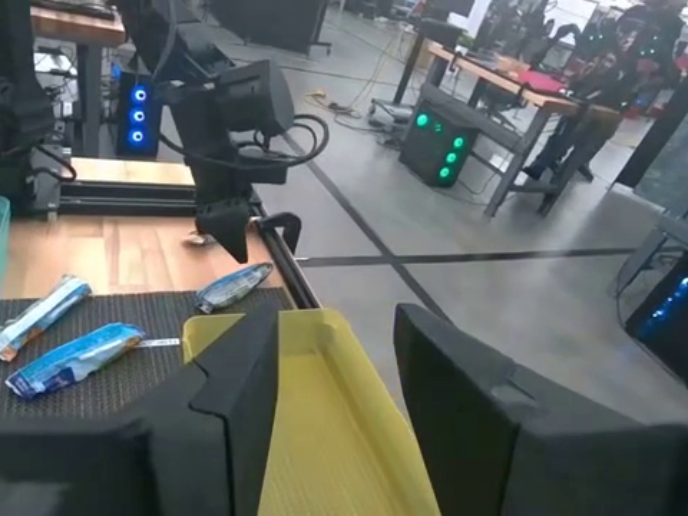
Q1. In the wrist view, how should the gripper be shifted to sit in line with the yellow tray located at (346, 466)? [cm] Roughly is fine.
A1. 4 to the right; 30 down

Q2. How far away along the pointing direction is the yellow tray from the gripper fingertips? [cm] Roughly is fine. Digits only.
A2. 26

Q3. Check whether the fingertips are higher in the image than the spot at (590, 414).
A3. yes

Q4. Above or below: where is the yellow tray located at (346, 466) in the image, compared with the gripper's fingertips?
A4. below

